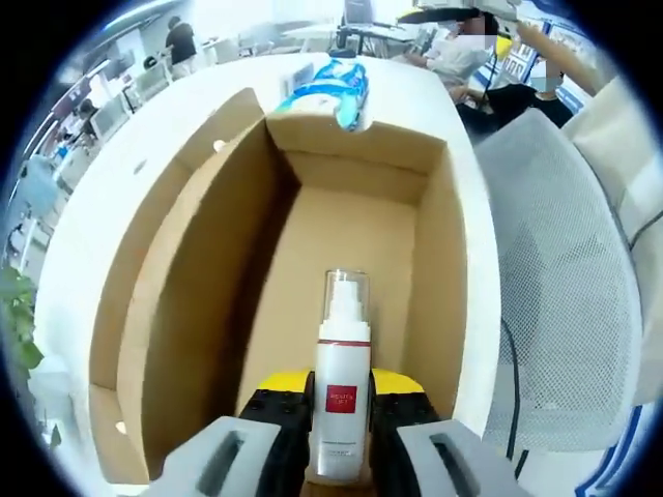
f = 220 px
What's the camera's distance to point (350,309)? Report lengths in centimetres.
11.3cm
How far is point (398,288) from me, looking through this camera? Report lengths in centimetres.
18.7cm
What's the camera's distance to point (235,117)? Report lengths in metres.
0.148m
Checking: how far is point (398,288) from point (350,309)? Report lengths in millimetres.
86mm
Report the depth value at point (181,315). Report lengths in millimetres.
103mm
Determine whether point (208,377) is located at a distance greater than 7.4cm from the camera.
yes
